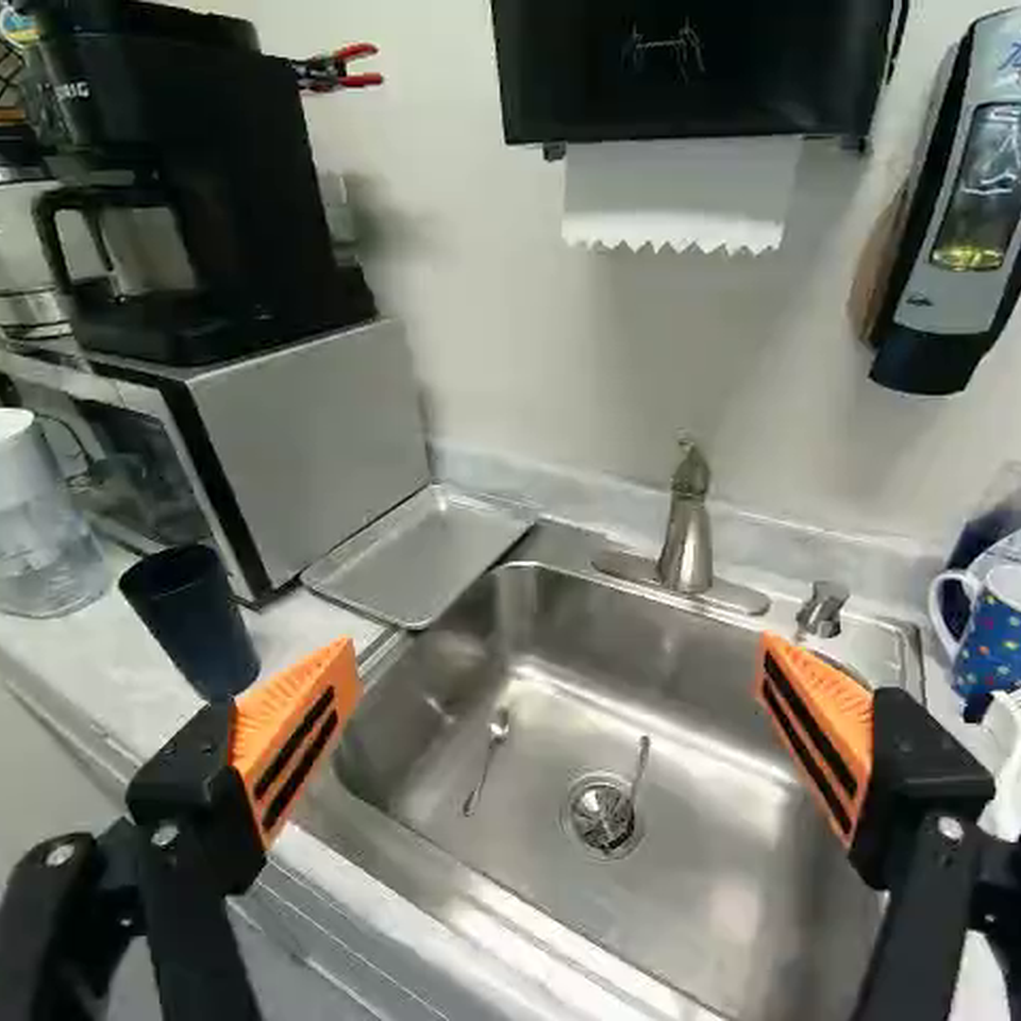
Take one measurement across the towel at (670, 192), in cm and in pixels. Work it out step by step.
True span: about 19.4 cm
Endpoints: (565, 189), (788, 197)
Span in the image = sqrt((788 - 565)^2 + (197 - 189)^2) = 223 px
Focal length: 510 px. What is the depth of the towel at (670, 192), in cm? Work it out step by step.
Distance = focal length * true span / span in the image = 510 * 19.4 / 223 = 44.4 cm
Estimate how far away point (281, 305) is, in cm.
62.5
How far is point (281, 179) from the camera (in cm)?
58.1
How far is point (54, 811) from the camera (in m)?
1.037
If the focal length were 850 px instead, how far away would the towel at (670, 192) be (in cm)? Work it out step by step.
Distance = focal length * true span / span in the image = 850 * 19.4 / 223 = 73.9 cm
